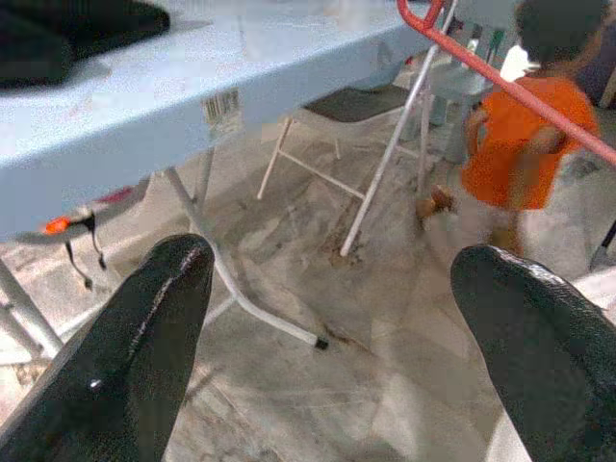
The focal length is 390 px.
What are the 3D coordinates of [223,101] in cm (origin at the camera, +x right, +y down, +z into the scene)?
(-6.3, -9.5, 28.7)

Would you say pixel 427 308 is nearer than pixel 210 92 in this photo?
No

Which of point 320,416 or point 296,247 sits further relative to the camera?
point 296,247

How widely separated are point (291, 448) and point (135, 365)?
836 mm

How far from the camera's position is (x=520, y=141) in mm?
918

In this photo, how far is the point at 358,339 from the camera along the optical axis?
3.128 feet

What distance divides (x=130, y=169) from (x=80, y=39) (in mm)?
163

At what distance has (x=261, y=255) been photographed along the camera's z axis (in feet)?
3.814

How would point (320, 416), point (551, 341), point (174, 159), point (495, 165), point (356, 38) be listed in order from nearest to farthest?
point (551, 341) → point (174, 159) → point (356, 38) → point (320, 416) → point (495, 165)

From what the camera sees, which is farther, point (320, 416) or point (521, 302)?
point (320, 416)

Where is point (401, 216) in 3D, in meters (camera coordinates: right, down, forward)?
(0.305, -0.048, 1.296)

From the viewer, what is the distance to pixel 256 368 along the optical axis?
0.902 meters

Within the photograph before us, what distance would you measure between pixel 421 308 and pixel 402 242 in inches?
9.86

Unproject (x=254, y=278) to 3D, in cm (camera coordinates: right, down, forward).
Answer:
(-15.4, 13.4, 109.4)

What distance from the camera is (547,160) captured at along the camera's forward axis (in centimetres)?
89.1

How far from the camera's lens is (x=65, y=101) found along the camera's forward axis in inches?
10.37

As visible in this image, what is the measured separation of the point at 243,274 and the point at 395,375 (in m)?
0.484

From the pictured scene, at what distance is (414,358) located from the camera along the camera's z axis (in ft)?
3.006

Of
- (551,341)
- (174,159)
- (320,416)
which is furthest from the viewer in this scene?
(320,416)

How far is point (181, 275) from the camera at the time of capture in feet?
0.254

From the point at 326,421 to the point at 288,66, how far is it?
73.5 centimetres

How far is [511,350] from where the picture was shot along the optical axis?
0.078 metres

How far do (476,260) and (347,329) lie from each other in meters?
0.913
